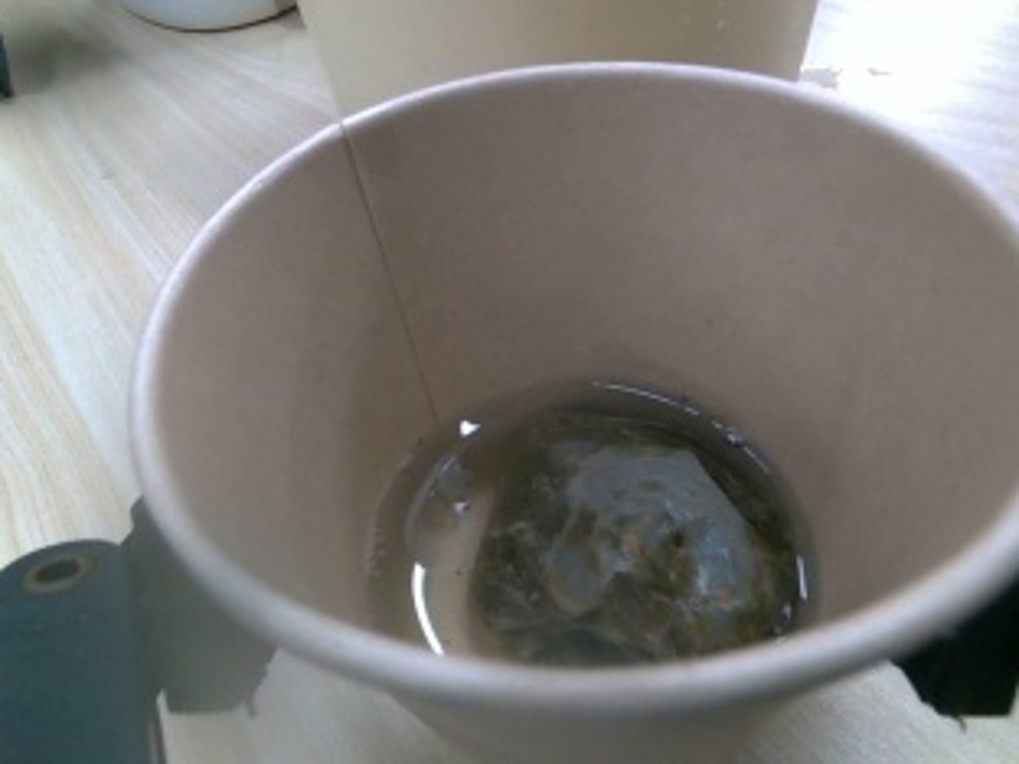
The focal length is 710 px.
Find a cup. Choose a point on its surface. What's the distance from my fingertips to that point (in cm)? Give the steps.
Where the fingertips would meet: at (548, 412), depth ~ 11.2 cm
Cup: at (419, 34), depth ~ 16.5 cm
Forward = object depth - fingertip depth = 16.5 - 11.2 = 5.3 cm
Right of the fingertips ~ -2.6 cm
Down from the fingertips ~ -8.5 cm
Distance = sqrt(forward**2 + right**2 + down**2) = sqrt(5.3**2 + (-2.6)**2 + (-8.5)**2) = 10.3 cm
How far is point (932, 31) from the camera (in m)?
0.25
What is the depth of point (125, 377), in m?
0.18
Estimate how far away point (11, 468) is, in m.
0.16
